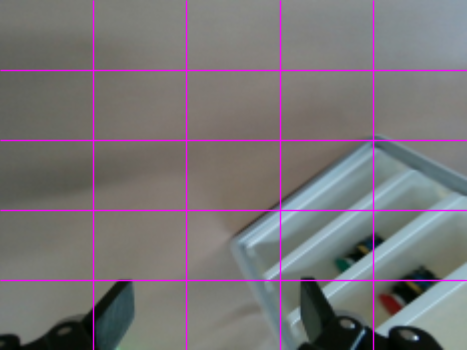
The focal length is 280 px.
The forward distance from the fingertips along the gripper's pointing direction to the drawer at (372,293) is 0.20 m.
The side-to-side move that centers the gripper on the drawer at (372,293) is 0.19 m to the right.
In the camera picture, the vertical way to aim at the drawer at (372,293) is down.
